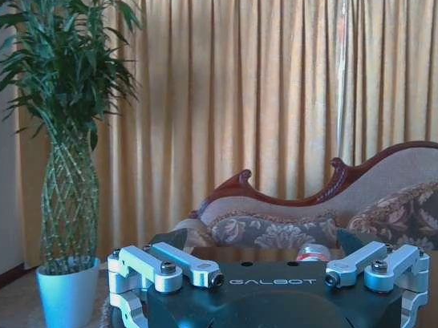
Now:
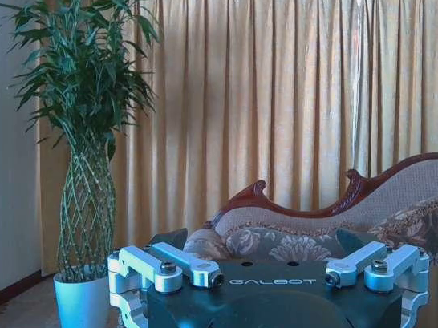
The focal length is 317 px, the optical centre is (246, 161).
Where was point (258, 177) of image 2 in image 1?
[244, 167]
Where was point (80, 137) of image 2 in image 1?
[61, 127]
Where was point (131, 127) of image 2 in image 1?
[114, 116]
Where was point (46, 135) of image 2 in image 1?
[26, 124]
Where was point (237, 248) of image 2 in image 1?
[223, 237]
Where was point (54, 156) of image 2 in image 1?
[34, 147]
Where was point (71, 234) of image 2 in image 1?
[54, 226]
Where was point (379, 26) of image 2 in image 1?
[364, 14]
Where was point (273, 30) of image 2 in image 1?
[259, 18]
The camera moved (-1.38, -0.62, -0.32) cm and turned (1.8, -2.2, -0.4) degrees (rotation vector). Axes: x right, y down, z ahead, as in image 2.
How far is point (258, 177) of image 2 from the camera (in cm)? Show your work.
Same point in image 1: (244, 167)
Lens distortion: small
With the camera's turn undone = (244, 167) rotated by (-1.8, 2.2, 0.4) degrees = (256, 177)
Parallax in x = 256 - 258 = -2 px, too small to triangulate
Estimated depth ≈ 245.6 cm
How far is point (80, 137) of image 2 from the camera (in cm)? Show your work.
Same point in image 1: (61, 127)
Lens distortion: small
With the camera's turn undone = (61, 127) rotated by (-1.8, 2.2, 0.4) degrees = (78, 136)
Parallax in x = 78 - 80 = -2 px, too small to triangulate
Estimated depth ≈ 178.5 cm
